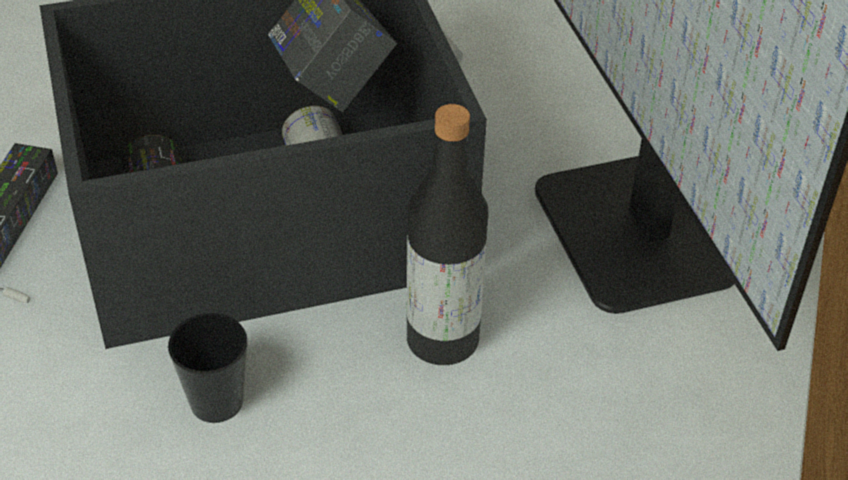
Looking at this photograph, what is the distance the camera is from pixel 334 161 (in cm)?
127.4

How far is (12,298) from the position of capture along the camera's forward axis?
1.406 m

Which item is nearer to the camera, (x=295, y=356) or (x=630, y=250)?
(x=295, y=356)

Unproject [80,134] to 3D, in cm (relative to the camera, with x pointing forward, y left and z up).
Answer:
(152.6, 39.4, 12.1)

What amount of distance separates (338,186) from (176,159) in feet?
0.892

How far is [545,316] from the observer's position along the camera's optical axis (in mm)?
1408

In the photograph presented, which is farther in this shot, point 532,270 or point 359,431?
point 532,270

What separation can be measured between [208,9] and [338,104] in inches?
7.93

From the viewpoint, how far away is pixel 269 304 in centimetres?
138.9

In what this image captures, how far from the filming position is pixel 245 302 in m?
1.377

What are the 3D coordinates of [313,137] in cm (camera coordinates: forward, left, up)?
(149.8, 12.4, 11.5)

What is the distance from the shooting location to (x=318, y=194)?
1.299 m

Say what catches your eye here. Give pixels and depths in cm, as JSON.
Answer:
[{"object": "box", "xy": [331, 47], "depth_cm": 134.8}, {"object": "cup", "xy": [210, 353], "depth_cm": 131.1}]

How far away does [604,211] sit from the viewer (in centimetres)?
150.7

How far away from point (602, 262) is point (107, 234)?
0.531m

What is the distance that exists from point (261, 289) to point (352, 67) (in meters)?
0.246

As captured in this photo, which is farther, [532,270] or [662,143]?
[532,270]

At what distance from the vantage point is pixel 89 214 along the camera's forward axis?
48.54 inches
